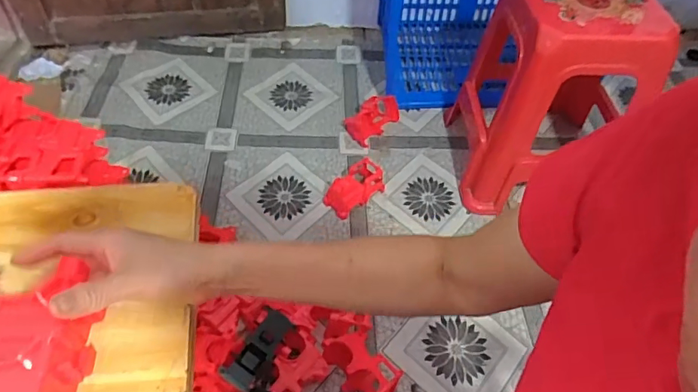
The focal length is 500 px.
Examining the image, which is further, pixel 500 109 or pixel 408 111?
pixel 408 111

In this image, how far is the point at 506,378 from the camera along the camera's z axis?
97.2 centimetres

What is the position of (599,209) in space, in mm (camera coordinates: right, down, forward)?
(132, 7, 261)

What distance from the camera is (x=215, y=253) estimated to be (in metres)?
0.411

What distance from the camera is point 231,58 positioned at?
1599mm

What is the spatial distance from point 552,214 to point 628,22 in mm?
899

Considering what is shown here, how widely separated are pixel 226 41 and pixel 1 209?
1.260 meters

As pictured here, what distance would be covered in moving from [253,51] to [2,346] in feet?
4.531

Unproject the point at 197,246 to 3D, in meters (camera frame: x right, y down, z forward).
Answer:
(-0.125, 0.041, 0.414)

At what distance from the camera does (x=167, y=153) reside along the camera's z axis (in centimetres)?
132.9

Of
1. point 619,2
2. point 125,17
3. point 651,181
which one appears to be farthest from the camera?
point 125,17

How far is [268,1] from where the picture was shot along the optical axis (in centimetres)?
162.8

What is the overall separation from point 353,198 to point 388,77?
1.884ft

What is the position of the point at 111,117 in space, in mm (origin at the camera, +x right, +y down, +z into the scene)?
(-644, -213, 1353)

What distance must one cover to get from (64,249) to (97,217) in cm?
11.2

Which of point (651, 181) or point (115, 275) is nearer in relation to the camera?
point (651, 181)

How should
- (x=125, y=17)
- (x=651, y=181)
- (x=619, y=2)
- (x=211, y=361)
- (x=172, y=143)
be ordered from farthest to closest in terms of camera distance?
(x=125, y=17)
(x=172, y=143)
(x=619, y=2)
(x=211, y=361)
(x=651, y=181)

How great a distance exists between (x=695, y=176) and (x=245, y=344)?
0.826 metres

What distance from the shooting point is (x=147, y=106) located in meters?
1.432

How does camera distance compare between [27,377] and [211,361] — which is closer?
[27,377]

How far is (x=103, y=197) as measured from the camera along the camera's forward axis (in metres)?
0.521

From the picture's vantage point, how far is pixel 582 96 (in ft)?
4.619

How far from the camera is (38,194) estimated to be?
52.2 centimetres
